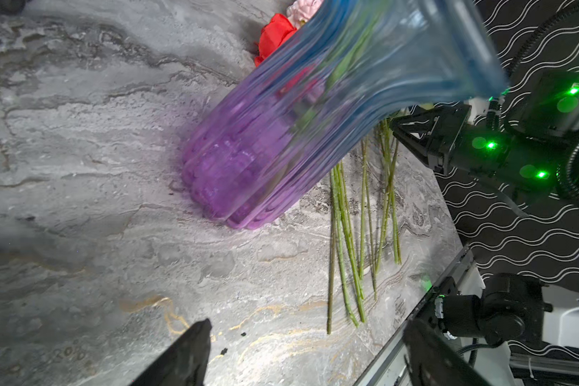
Q1. vertical distance from gripper axis to the red rose at (278,30) (gripper frame)? Give it in centimeters.
A1. 13.4 cm up in the tool frame.

Q2. How much more must the gripper move forward for its fingers to be level with the red rose at (278,30)? Give it in centimeters.
A2. 30.3 cm more.

Q3. How far must I translate sideways so my jaws align with the red rose at (278,30)? Give it in centimeters.
A3. 4.1 cm to the left to line up with the red rose at (278,30).

